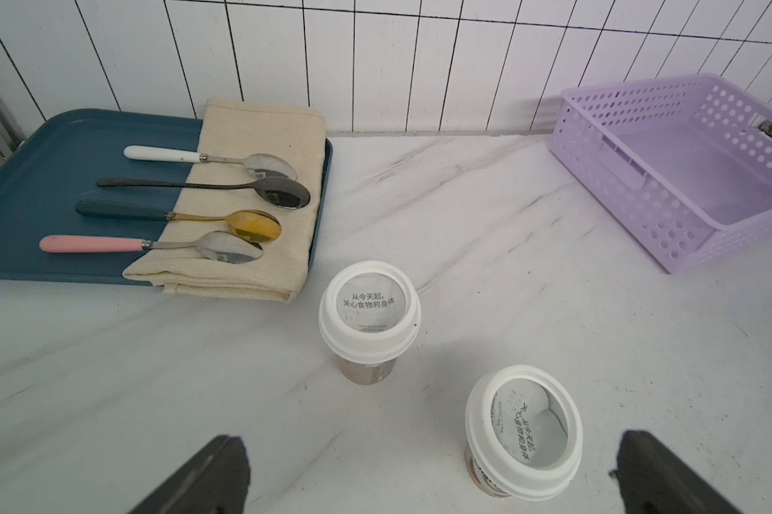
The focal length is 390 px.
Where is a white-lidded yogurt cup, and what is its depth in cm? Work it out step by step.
Position in the image: (520, 419)
Opposite edges: (466, 433), (582, 433)
Apparent size = 582 - 466 = 116 px
Actual size ~ 6.9 cm
Depth = focal length * actual size / apparent size = 390 * 6.9 / 116 = 23.2 cm
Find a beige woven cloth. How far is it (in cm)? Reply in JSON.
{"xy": [243, 129], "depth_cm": 45.1}
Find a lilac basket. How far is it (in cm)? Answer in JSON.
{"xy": [664, 146], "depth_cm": 62.1}
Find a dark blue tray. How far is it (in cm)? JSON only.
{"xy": [20, 207], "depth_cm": 36.5}
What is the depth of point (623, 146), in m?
0.453
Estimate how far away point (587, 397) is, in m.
0.333
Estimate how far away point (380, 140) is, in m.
0.519
